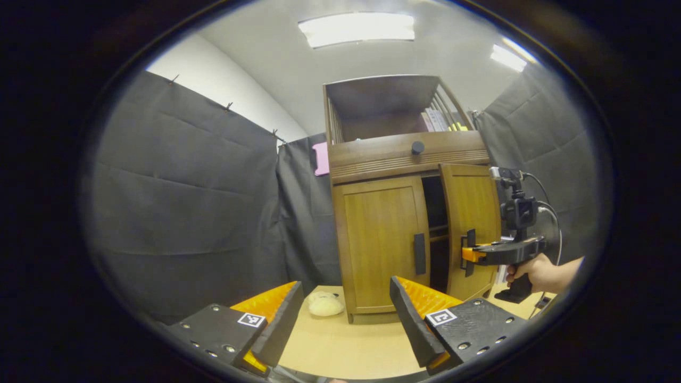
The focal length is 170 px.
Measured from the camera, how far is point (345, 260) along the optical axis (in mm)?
279

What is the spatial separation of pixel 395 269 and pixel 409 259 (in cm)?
3.2

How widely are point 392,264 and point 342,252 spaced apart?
92 millimetres

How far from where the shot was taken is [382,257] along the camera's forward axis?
0.269 metres

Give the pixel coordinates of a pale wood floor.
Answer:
(340, 346)

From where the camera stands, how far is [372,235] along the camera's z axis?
11.02 inches

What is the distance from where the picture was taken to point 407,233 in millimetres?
270

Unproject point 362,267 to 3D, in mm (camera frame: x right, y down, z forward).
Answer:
(39, 146, 271)

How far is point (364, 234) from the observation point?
11.12 inches

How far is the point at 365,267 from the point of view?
270 mm

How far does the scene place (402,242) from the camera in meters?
0.268

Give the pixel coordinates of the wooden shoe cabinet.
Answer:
[394,160]

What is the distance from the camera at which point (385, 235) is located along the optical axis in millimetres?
276

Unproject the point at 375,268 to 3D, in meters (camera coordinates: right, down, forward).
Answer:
(0.063, 0.146, 0.267)
